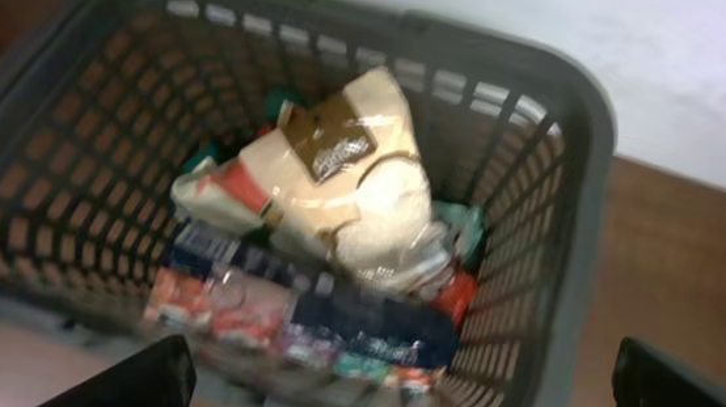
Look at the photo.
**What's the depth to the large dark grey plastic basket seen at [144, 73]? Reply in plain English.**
Approximately 403 mm.

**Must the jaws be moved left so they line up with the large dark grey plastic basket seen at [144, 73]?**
yes

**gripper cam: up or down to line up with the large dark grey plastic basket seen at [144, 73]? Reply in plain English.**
I'd say up.

